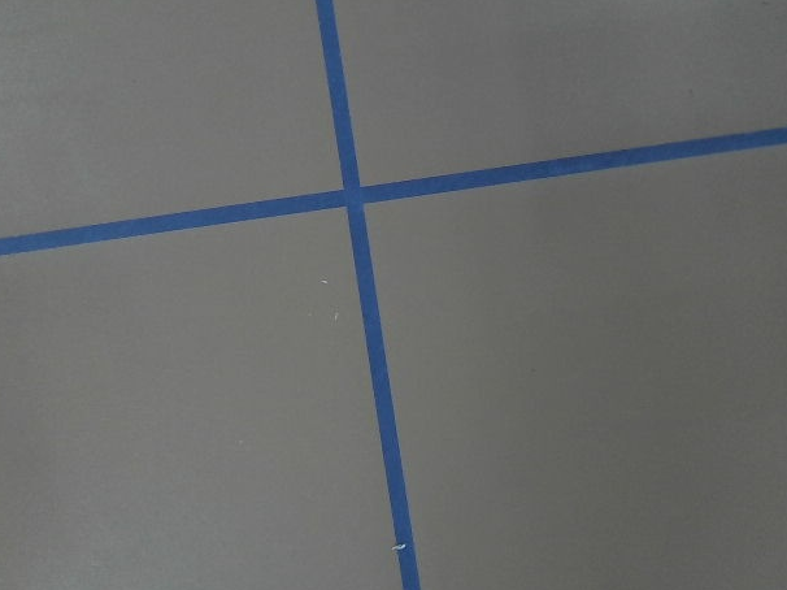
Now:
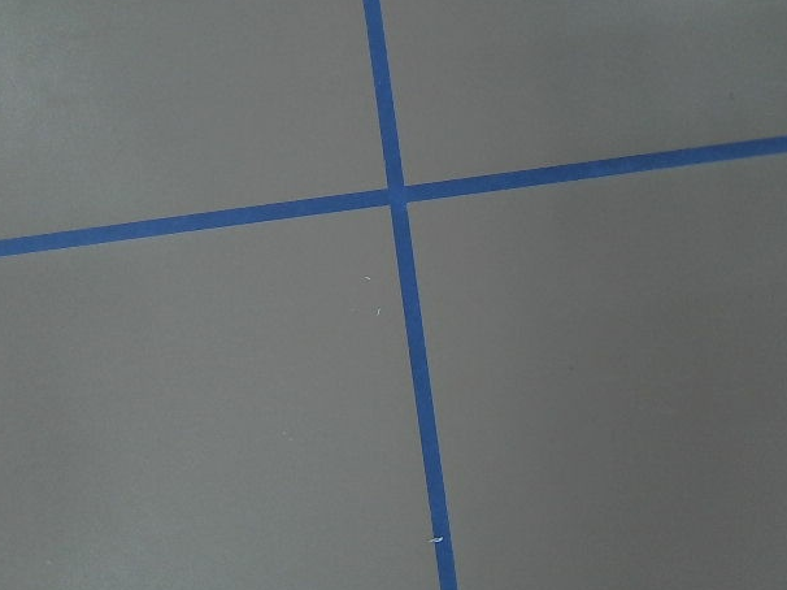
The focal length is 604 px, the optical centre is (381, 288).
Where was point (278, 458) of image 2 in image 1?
[235, 468]
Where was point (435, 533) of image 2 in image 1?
[398, 540]
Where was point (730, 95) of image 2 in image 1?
[688, 92]
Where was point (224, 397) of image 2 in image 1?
[178, 406]
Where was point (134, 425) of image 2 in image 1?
[85, 438]
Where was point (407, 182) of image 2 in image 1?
[363, 183]
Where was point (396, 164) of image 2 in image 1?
[352, 164]
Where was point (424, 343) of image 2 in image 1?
[383, 348]
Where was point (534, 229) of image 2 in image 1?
[493, 229]
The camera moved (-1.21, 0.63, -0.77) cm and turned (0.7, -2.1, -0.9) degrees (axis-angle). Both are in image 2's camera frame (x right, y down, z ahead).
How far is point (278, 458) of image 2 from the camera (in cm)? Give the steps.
In image 1: (235, 468)
Lens distortion: small
Without the rotation = (235, 468) rotated by (-0.7, 2.1, 0.9) degrees = (255, 472)
Parallax in x = 255 - 278 = -23 px
Pixels from centre = 255 - 381 = -126 px
Depth = (focal length * move right - pixels from centre * move ahead) / parallax = (604 * (-1.21) - (-126) * (-0.77)) / (-23) = (-730.84 - 97.02) / (-23) = -827.86 / (-23) = 36.0 cm
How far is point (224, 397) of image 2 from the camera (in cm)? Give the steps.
In image 1: (178, 406)
Lens distortion: small
Without the rotation = (178, 406) rotated by (-0.7, 2.1, 0.9) degrees = (200, 409)
Parallax in x = 200 - 224 = -24 px
Pixels from centre = 200 - 381 = -181 px
Depth = (focal length * move right - pixels from centre * move ahead) / parallax = (604 * (-1.21) - (-181) * (-0.77)) / (-24) = (-730.84 - 139.37) / (-24) = -870.21 / (-24) = 36.3 cm
